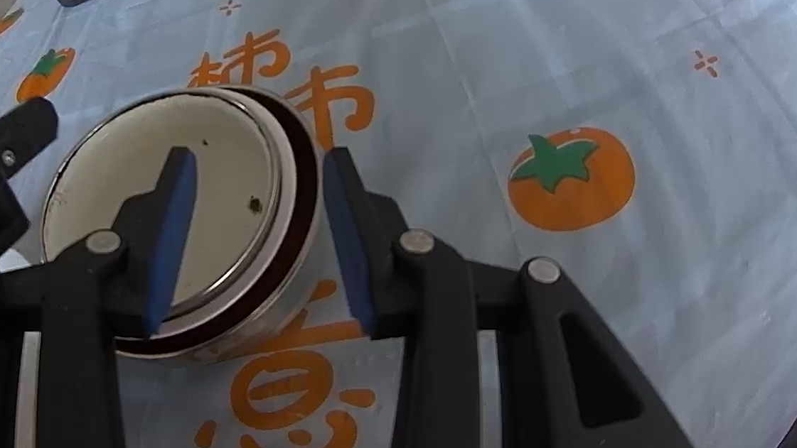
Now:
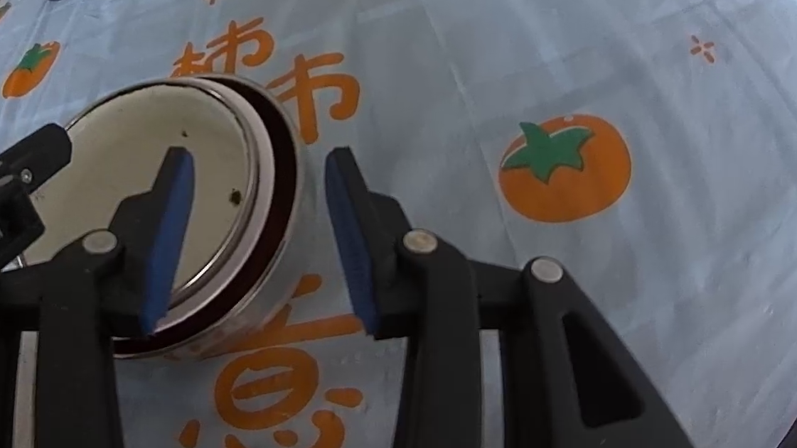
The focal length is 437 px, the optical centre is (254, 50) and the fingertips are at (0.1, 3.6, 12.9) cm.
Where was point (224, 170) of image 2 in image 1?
[243, 177]
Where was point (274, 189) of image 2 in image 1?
[296, 199]
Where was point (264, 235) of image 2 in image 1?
[285, 243]
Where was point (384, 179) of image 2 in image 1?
[395, 187]
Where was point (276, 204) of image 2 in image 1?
[298, 213]
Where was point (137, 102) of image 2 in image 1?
[160, 111]
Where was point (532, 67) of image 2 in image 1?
[540, 82]
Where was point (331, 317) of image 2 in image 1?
[345, 320]
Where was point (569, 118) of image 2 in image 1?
[576, 131]
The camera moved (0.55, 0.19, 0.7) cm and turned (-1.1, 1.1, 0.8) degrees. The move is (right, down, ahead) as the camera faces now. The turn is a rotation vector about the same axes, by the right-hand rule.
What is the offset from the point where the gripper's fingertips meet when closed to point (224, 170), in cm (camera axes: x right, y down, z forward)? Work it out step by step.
Same point in image 1: (243, 177)
Lens distortion: too large to triangulate
Depth ≈ 15.4 cm
Right of the camera = (x − centre x) × depth / focal length = (224 − 254) × 15.4 / 437 = -1.1 cm
Down from the camera = (y − centre y) × depth / focal length = (170 − 50) × 15.4 / 437 = 4.2 cm
From the fingertips = (right, down, depth) − fingertips = (-1.1, 4.2, 15.4) − (0.1, 3.6, 12.9) = (-1.2, 0.6, 2.5) cm
Between the fingers? no
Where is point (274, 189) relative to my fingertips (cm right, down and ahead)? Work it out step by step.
Same point in image 1: (296, 199)
Lens distortion: too large to triangulate
Depth ≈ 13.2 cm
Right of the camera ≈ 0.6 cm
Down from the camera ≈ 4.4 cm
From the fingertips = (right, down, depth) − fingertips = (0.6, 4.4, 13.2) − (0.1, 3.6, 12.9) = (0.5, 0.8, 0.3) cm
Between the fingers? yes
